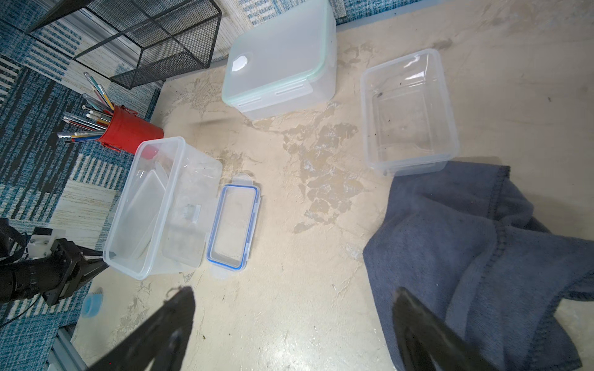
Q: Horizontally in the frame, is the hand to the right or left of the grey-blue cloth located at <461, 245>?
A: Left
Q: As seen in the picture, which way should the gripper move horizontally to close the gap between itself and the blue-rimmed lid?
A: Left
Q: Is the grey-blue cloth located at <461, 245> at a smaller or larger distance from the camera than the blue-rimmed lid? Say closer or farther.
A: Closer
